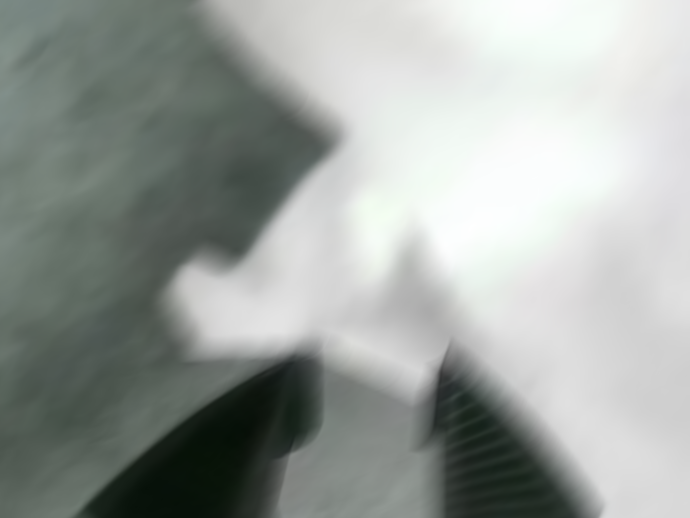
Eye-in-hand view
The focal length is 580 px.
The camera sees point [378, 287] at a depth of 16 cm.
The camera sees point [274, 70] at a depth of 14 cm.
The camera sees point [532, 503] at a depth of 9 cm.
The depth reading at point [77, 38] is 14 cm.
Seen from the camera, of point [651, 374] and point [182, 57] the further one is point [651, 374].
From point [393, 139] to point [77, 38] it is 8 cm.
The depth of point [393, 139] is 14 cm.
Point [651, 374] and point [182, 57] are 15 cm apart.
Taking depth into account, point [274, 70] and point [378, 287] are 6 cm apart.
